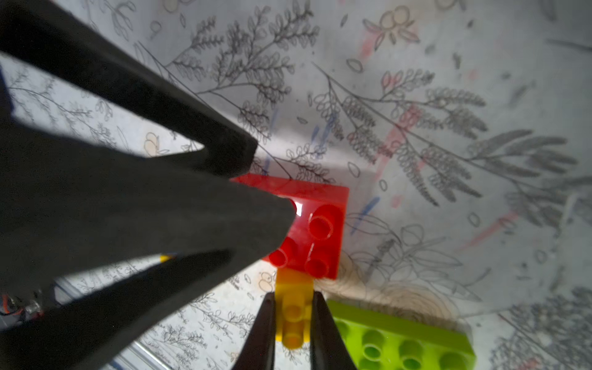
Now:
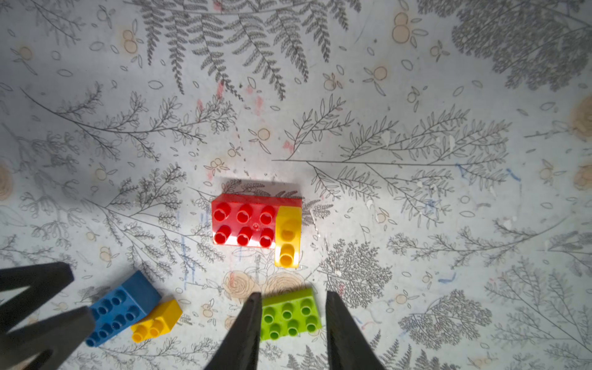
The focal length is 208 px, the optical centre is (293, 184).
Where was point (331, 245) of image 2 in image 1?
[569, 285]
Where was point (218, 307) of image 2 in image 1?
hidden
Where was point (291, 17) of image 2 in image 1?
out of view
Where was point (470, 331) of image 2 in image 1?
out of view
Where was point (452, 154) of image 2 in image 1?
out of view
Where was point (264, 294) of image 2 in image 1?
[369, 305]
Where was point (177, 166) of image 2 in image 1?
[306, 12]
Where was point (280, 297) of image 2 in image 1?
[397, 321]
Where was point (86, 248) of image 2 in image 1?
[129, 126]
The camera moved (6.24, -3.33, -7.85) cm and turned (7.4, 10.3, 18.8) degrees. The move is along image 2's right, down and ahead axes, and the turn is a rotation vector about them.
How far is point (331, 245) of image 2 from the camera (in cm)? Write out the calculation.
Same point in image 1: (569, 285)
Lens distortion: small, but non-square pixels can throw off triangulation
Depth by eye ≈ 16.8 cm
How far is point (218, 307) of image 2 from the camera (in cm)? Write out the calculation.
Same point in image 1: hidden, so can't triangulate
Depth by eye ≈ 18.8 cm
